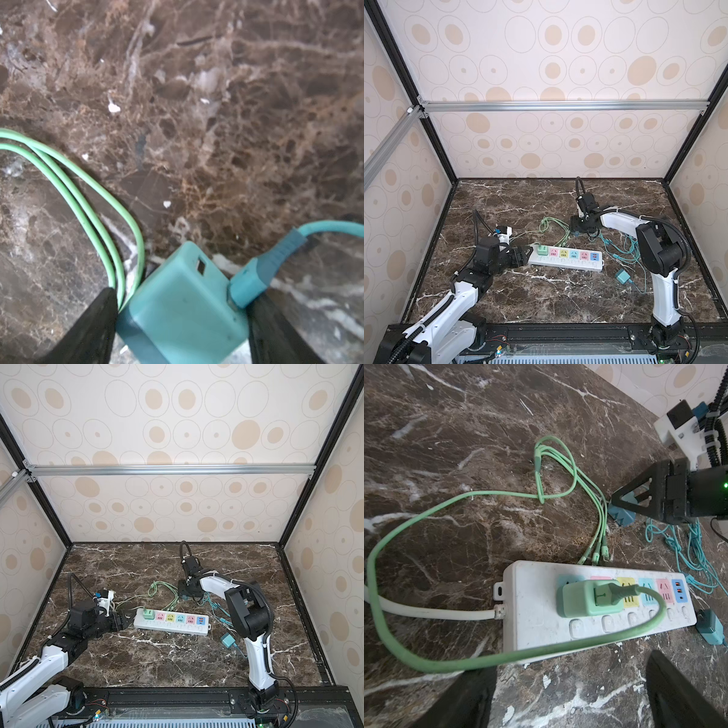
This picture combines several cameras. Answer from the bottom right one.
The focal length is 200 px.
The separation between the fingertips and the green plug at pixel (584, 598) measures 6.3 centimetres.
